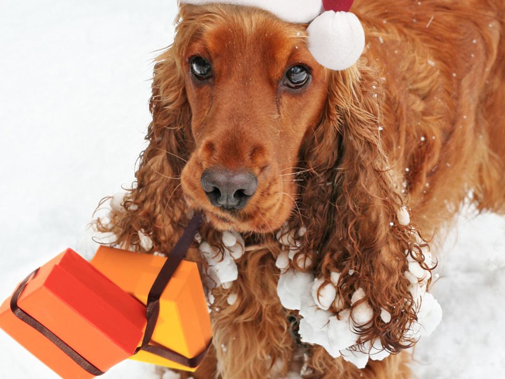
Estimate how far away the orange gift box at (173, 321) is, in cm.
109.6
